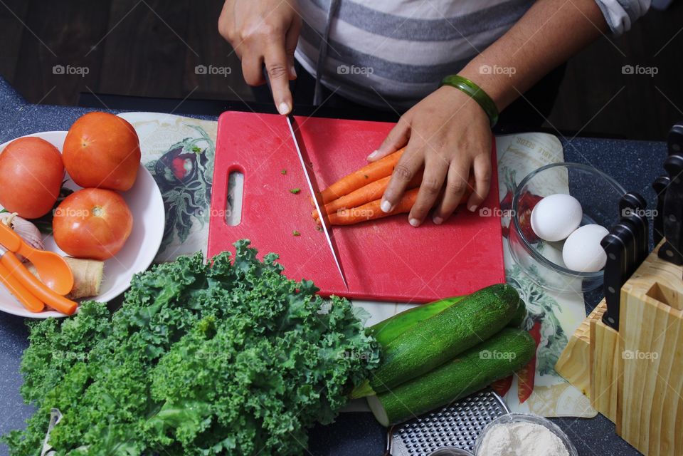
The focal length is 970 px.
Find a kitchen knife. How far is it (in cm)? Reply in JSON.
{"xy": [315, 195], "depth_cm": 102.7}
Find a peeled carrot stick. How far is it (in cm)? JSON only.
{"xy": [377, 211], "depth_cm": 103.7}
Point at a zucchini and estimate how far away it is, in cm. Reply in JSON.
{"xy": [455, 377], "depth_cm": 94.6}
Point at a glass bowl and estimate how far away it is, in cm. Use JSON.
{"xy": [550, 253], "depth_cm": 105.1}
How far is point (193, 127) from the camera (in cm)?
109.4
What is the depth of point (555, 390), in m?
0.99
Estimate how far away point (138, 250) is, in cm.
98.4
